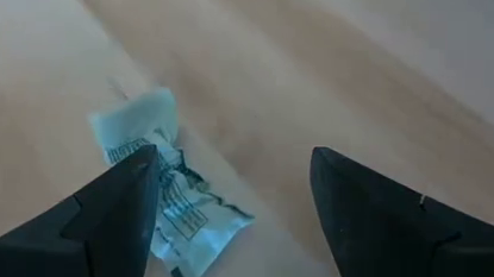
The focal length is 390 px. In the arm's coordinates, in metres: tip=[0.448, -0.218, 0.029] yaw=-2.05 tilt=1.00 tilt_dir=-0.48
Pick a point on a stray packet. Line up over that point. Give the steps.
Stray packet: at (199, 222)
Going straight down, the gripper lands at: (233, 182)
Offset right in the image ≈ -0.010 m
Offset up in the image ≈ -0.013 m
Image right, in the arm's axes = (cos(yaw), sin(yaw)) = (cos(-2.05), sin(-2.05)) = (-0.461, -0.887)
Image up, in the arm's axes = (-sin(yaw), cos(yaw)) = (0.887, -0.461)
Move = offset right × image right + offset up × image up = -0.010 × (-0.461, -0.887) + (-0.013) × (0.887, -0.461) = (-0.007, 0.015) m
New position = tip + move = (0.448, -0.218) + (-0.007, 0.015) = (0.441, -0.203) m
Length of the move = √((-0.007)² + 0.015²) = 0.017 m
Lined up before the move (within 0.02 m)? 0.017 < 0.02, so yes
